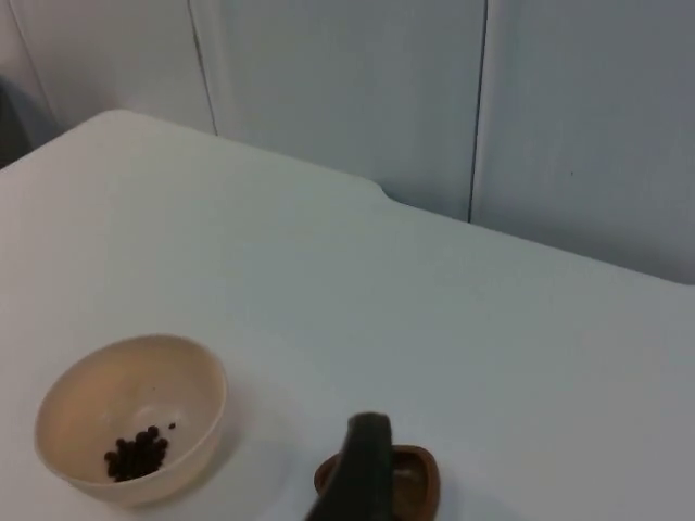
Between the surface at (495, 490) and the cup seen at (411, 480), the distance is 66 millimeters.
In terms of distance to the camera, between the cup seen at (411, 480) and the surface at (59, 232) the larger belongs to the surface at (59, 232).
The surface at (280, 18) lies at roughly 770 millimeters from the camera.
Measured from the camera, the farther of the surface at (495, 490) and the surface at (315, 110) is the surface at (315, 110).
